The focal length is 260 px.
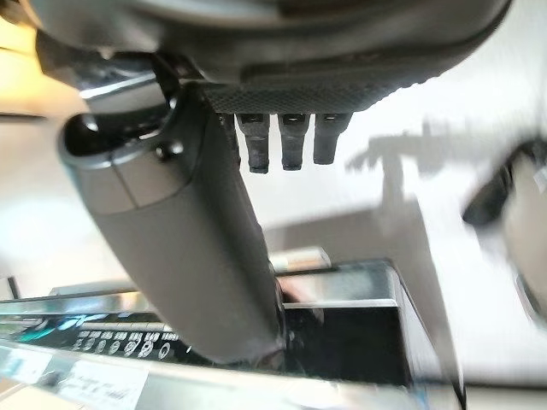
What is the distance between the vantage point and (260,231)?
0.271ft

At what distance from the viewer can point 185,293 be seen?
0.066 m

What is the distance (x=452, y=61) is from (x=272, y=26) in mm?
39

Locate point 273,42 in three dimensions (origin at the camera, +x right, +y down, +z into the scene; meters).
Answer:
(0.000, -0.031, 0.047)

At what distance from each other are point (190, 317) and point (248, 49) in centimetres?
6.7

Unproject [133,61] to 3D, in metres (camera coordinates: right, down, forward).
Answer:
(-0.026, -0.028, 0.048)

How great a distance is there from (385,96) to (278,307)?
0.077m

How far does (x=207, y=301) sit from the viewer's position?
69 millimetres

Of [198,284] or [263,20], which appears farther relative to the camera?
[198,284]

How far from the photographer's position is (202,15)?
0.042m

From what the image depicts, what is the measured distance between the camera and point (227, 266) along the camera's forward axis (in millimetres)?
66

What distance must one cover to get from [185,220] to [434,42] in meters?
0.059

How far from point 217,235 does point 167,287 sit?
1.9cm

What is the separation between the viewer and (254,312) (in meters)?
0.079

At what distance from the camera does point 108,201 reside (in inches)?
2.01

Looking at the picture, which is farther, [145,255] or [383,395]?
[383,395]

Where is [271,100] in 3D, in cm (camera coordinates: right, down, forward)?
(0.0, -3.1, 7.1)

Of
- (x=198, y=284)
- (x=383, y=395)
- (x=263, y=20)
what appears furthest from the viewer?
(x=383, y=395)

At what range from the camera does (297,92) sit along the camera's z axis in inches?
2.62

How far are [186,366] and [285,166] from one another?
0.152 meters

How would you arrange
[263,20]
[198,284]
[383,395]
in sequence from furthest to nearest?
[383,395]
[198,284]
[263,20]

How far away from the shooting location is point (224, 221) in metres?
0.061

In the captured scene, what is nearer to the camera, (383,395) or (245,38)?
(245,38)
